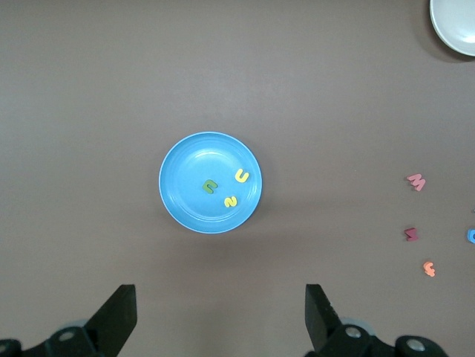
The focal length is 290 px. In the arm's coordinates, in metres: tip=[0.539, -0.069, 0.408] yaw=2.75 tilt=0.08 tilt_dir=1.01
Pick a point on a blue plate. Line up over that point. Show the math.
Blue plate: at (211, 196)
Spot straight below the gripper: (237, 178)
Gap right in the image ~ -0.052 m
Gap up in the image ~ -0.036 m
Image right, in the arm's axes = (cos(yaw), sin(yaw)) = (cos(2.75), sin(2.75)) = (-0.924, 0.382)
Image up, in the arm's axes = (-sin(yaw), cos(yaw)) = (-0.382, -0.924)
Move = gap right * image right + gap up * image up = -0.052 * (-0.924, 0.382) + (-0.036) * (-0.382, -0.924) = (0.062, 0.013) m
Goal = tip + move = (0.539, -0.069) + (0.062, 0.013) = (0.601, -0.056) m
Length of the move = sqrt(0.062**2 + 0.013**2) = 0.063 m
Already lined up (within 0.02 m)? 0.063 >= 0.02, so no
